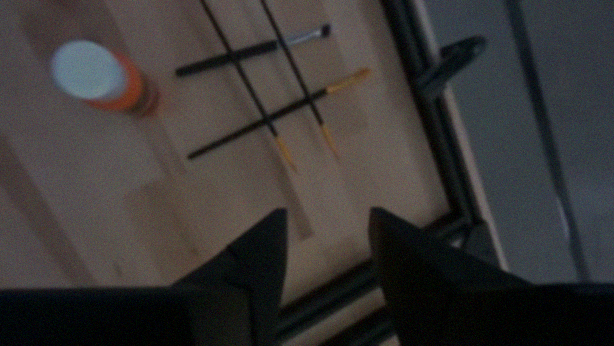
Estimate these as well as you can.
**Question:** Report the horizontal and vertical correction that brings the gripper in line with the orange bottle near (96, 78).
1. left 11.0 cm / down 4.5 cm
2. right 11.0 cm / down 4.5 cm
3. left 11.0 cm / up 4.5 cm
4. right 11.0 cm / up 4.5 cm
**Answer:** 3

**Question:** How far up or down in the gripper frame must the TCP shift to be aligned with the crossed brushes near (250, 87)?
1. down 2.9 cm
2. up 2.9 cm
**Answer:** 2

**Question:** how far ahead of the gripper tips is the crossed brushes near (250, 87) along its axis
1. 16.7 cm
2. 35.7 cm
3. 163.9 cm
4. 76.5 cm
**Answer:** 1

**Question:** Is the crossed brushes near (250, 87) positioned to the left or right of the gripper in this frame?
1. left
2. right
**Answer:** 1

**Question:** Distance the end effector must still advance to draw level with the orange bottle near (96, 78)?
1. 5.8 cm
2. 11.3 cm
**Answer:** 1

